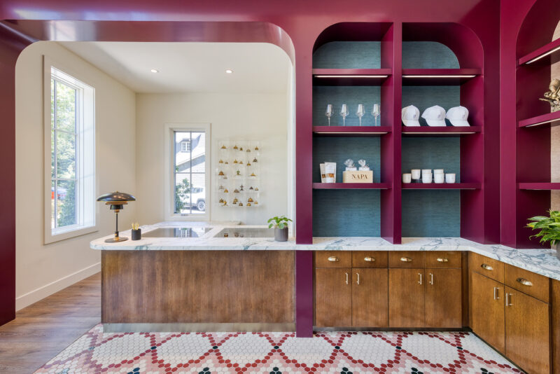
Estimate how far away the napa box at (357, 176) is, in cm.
240.6
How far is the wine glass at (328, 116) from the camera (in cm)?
240.2
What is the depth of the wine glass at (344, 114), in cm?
240.8
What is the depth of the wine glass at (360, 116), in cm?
240.8
